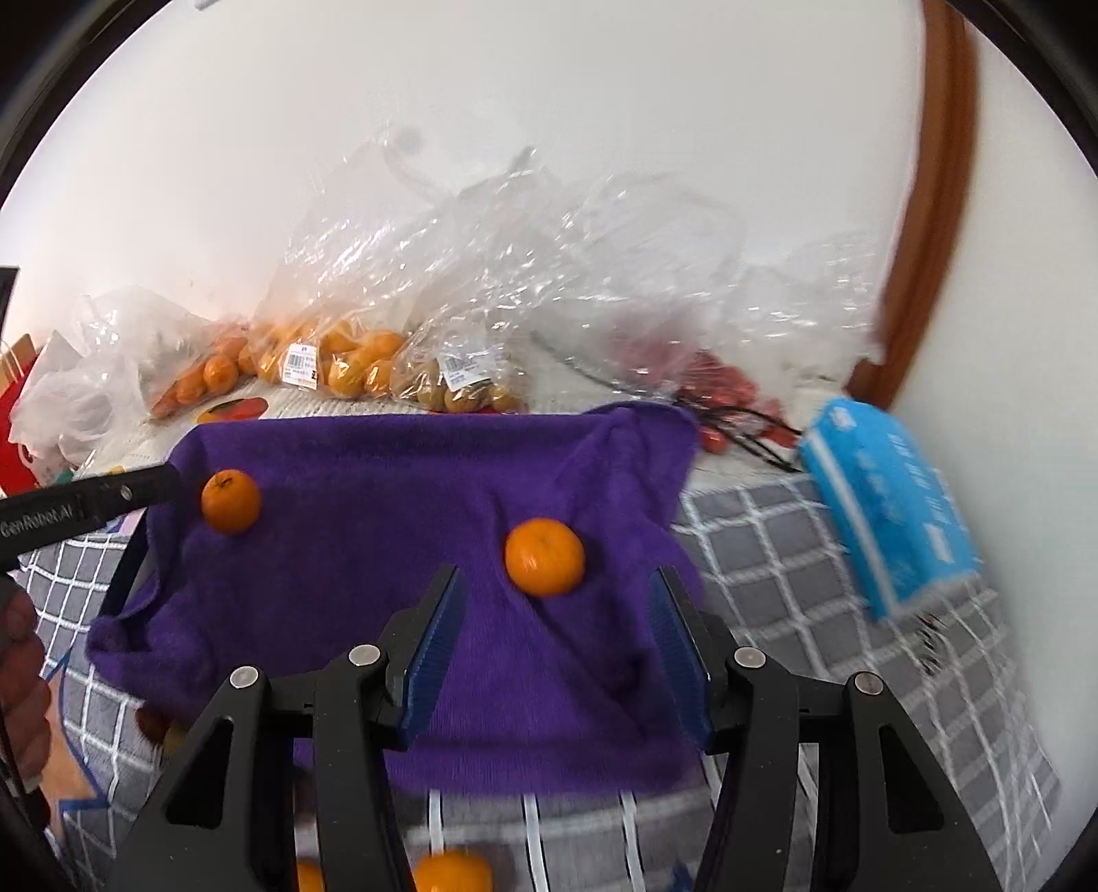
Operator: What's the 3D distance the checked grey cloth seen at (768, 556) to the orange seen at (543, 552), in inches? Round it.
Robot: ~6 inches
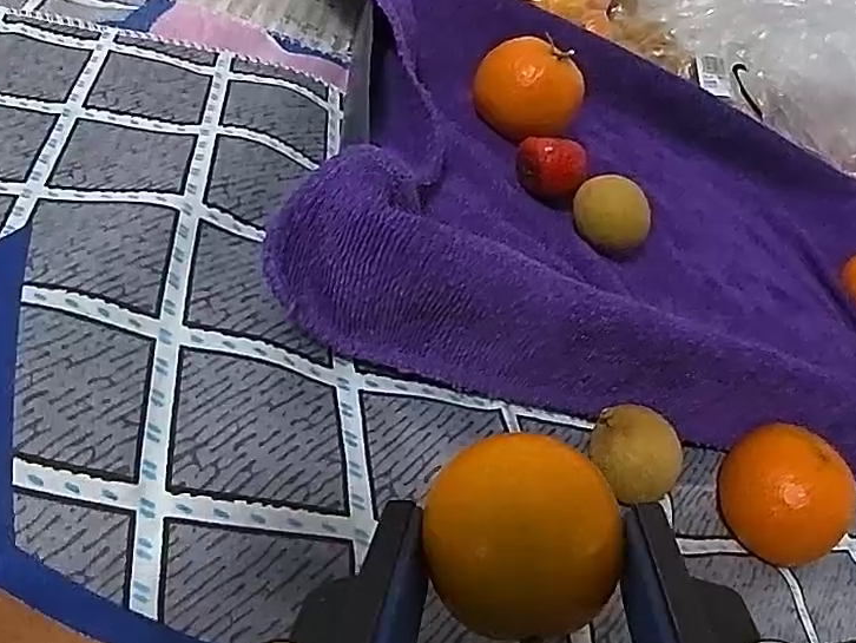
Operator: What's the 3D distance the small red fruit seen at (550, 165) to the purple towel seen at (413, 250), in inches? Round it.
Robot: ~4 inches
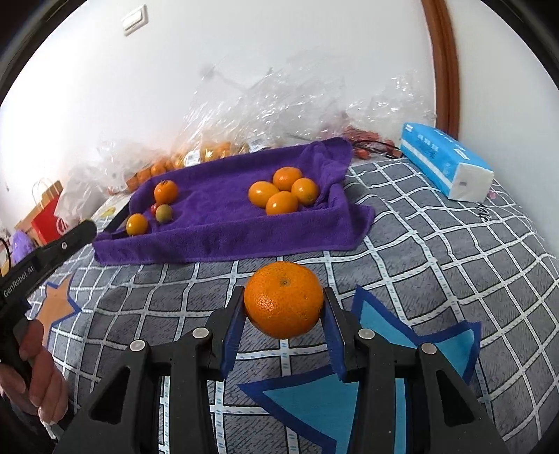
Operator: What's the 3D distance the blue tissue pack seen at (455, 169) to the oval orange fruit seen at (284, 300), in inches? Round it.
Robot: ~10 inches
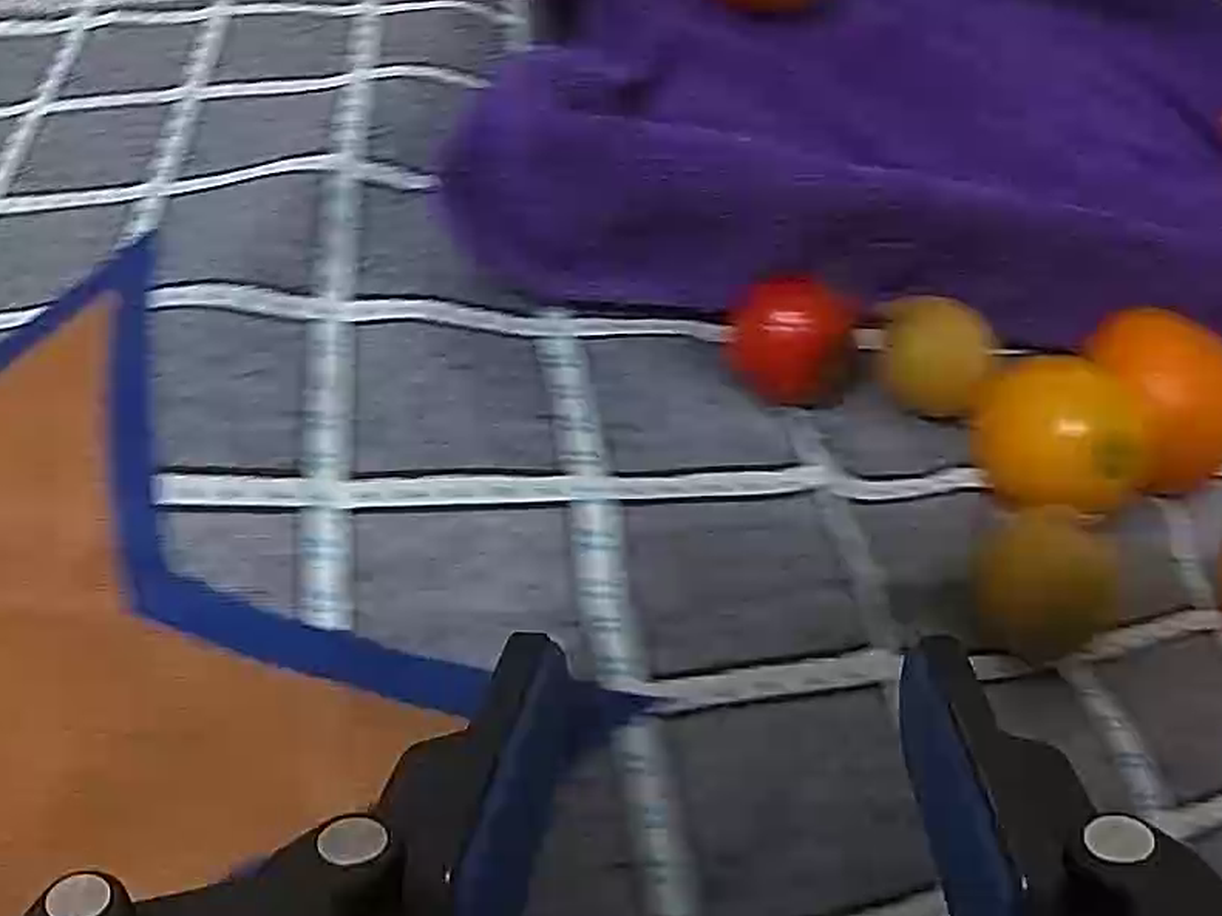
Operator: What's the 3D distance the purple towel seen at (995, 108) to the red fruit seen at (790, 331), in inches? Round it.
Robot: ~6 inches
